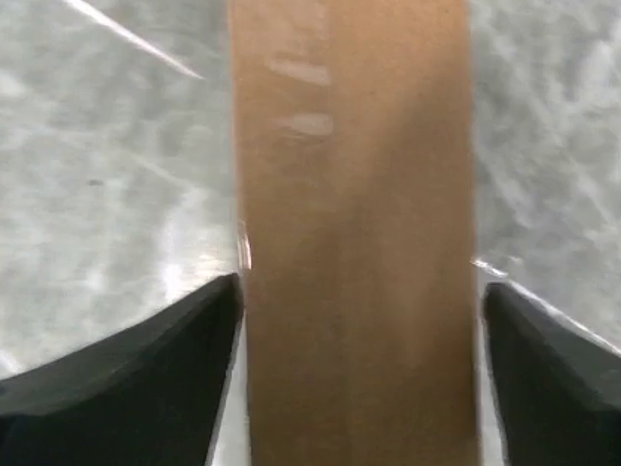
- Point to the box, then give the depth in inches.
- (x=354, y=207), 5 inches
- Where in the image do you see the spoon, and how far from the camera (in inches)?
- I can't answer that: there isn't a spoon in the photo.
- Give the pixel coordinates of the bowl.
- I can't find the bowl in this picture.
